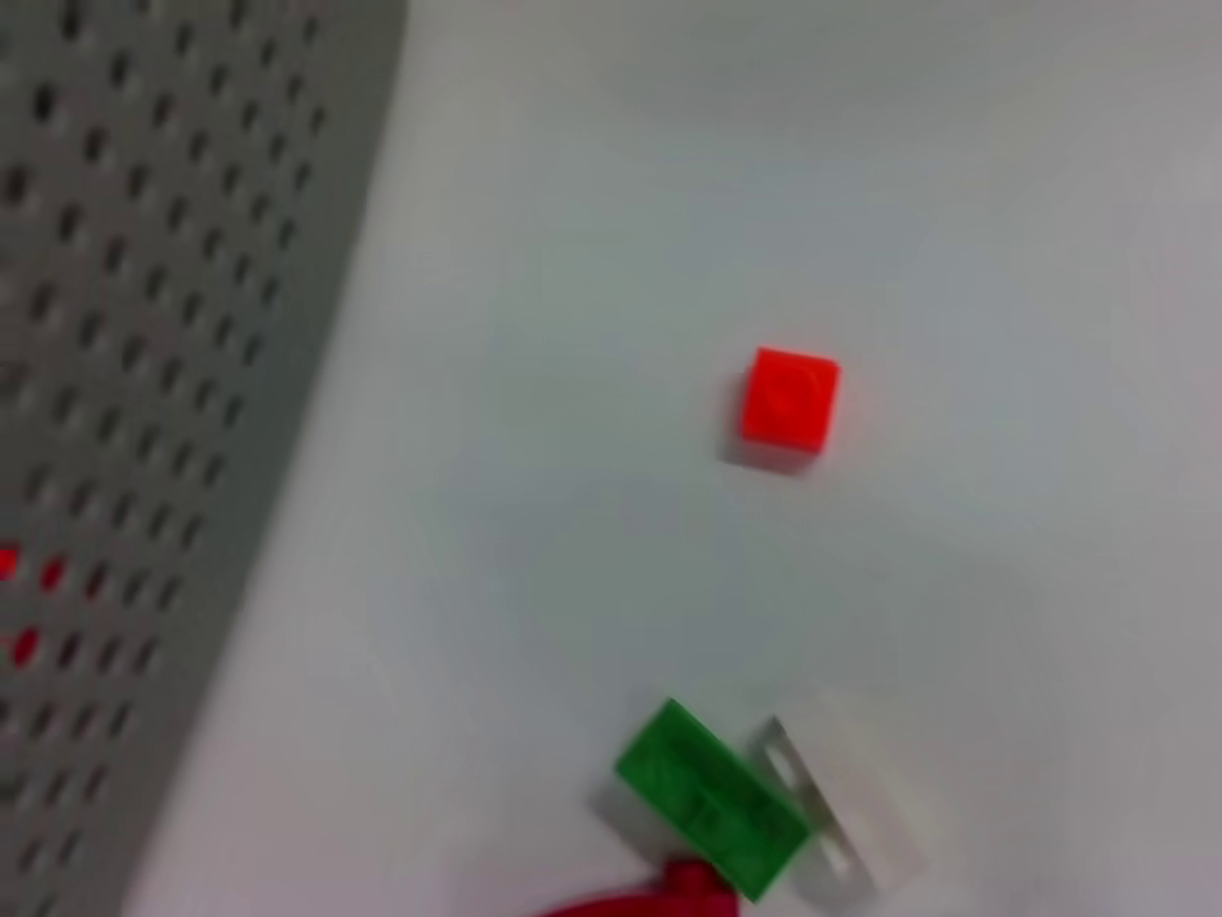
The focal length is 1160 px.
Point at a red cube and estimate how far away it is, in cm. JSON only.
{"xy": [787, 400], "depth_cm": 20.9}
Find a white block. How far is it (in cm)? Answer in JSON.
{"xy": [841, 812], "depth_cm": 19.0}
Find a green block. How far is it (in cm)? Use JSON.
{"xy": [711, 799], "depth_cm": 19.6}
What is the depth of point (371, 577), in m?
0.22
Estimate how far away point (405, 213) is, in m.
0.23
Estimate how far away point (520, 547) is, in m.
0.22
